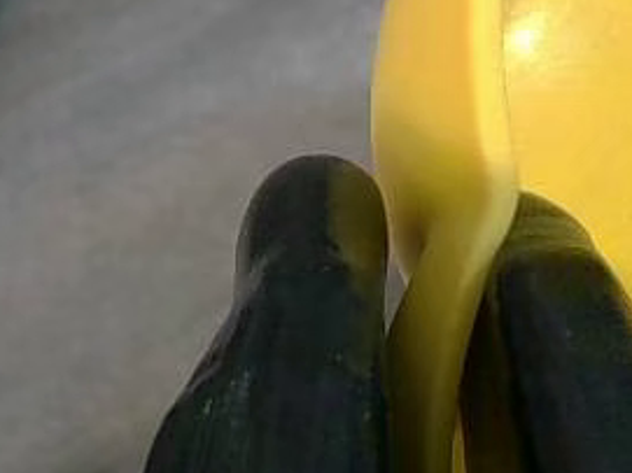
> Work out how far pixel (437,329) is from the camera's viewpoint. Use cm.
7.8 cm.
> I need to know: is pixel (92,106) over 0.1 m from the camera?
yep
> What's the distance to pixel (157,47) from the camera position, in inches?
Estimated at 8.5 in.
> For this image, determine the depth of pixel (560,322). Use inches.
Estimated at 2.7 in.
